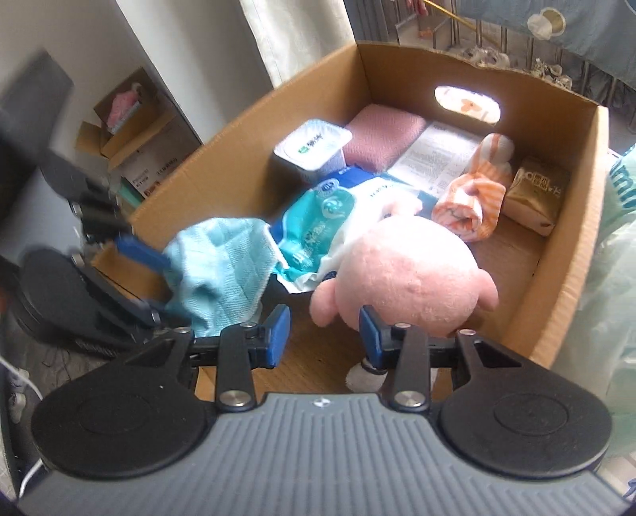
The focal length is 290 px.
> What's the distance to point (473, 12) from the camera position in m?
approx. 0.967 m
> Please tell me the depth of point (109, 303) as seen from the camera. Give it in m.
approx. 0.129 m
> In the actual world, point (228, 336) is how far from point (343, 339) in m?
approx. 0.166 m
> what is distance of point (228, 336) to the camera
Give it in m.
approx. 0.087 m
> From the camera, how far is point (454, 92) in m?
approx. 0.292 m
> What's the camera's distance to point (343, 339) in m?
approx. 0.238 m
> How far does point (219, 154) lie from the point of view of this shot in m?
approx. 0.257 m
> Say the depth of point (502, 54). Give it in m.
approx. 1.007 m
